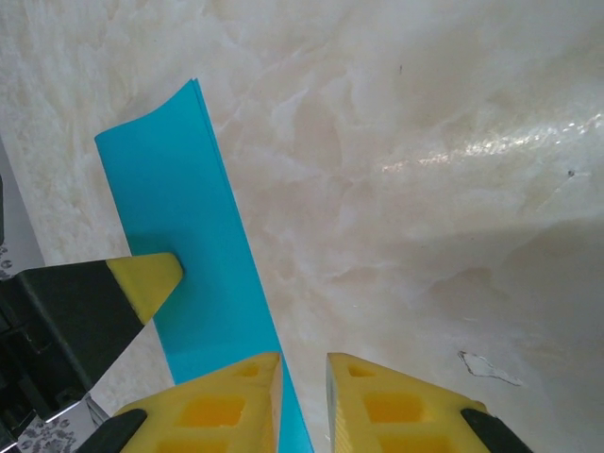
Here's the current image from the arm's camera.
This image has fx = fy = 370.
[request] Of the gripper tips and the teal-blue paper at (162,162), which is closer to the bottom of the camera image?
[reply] the gripper tips
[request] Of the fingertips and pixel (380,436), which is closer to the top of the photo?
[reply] the fingertips
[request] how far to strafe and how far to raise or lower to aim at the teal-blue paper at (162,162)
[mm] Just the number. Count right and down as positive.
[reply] (-78, -16)
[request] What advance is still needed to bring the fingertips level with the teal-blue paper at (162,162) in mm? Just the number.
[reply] 135
